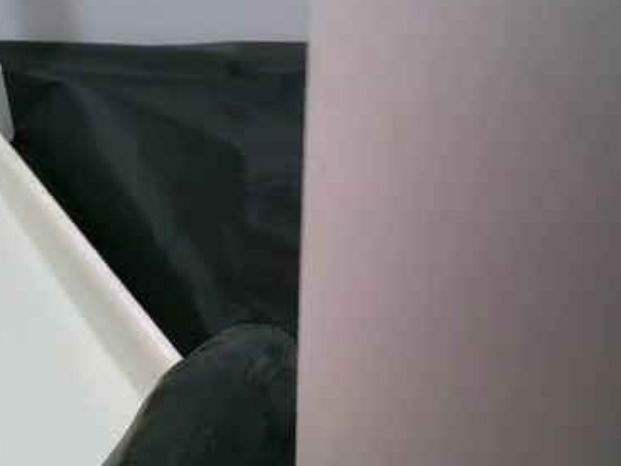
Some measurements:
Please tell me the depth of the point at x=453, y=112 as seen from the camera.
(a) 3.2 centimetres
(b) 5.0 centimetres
b

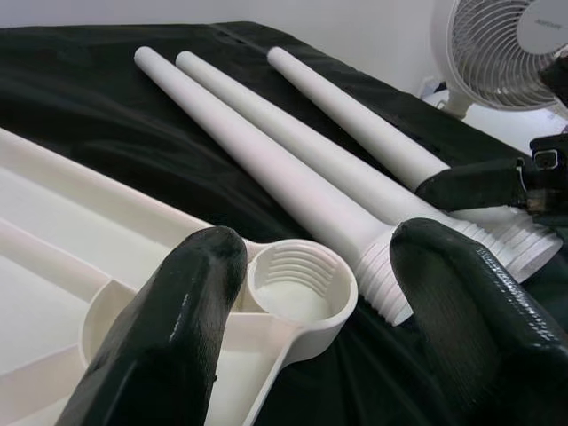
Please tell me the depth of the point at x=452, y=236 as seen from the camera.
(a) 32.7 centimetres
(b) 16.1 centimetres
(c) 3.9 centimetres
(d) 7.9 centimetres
d

